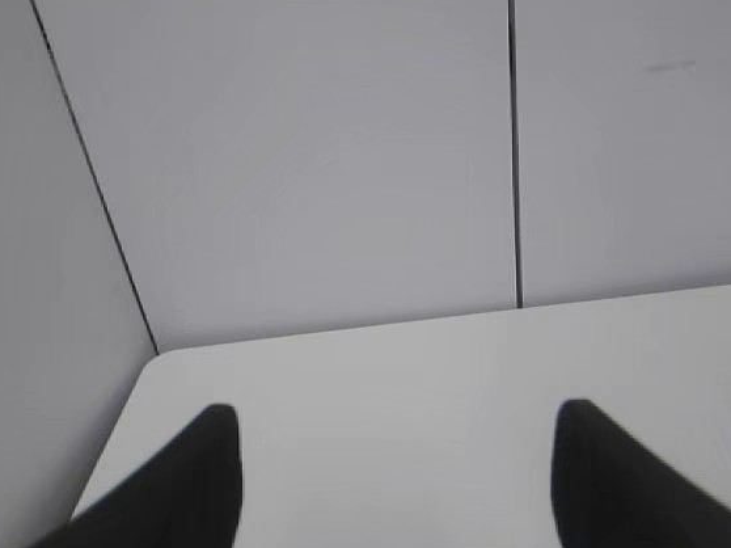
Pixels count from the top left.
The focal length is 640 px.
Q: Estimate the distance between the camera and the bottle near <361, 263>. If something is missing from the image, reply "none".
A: none
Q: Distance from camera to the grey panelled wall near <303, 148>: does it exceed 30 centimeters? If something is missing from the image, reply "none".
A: Yep
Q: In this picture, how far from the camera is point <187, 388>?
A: 62.1 centimeters
